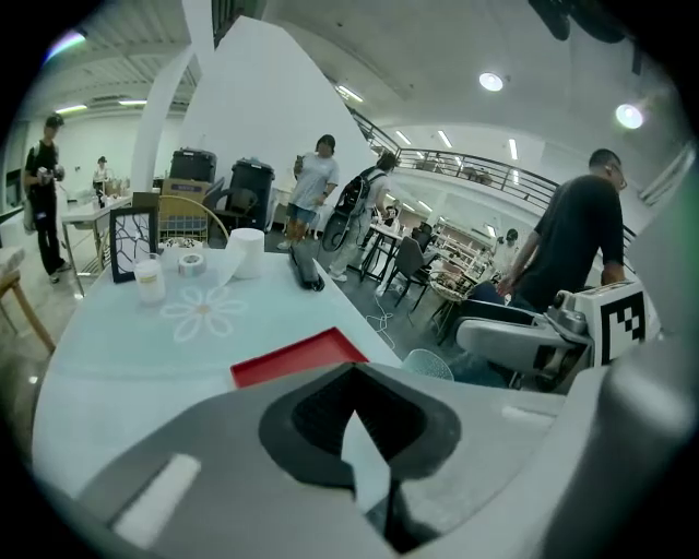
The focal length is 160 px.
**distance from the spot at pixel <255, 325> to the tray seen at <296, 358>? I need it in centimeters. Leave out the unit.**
9.6

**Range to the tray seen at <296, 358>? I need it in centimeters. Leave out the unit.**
23.9

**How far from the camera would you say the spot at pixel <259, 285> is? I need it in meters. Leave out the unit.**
0.355

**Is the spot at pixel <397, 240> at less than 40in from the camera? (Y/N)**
N.

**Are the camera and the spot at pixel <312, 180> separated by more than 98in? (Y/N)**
N.

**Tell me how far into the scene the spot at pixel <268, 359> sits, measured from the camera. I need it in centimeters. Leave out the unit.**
21.5

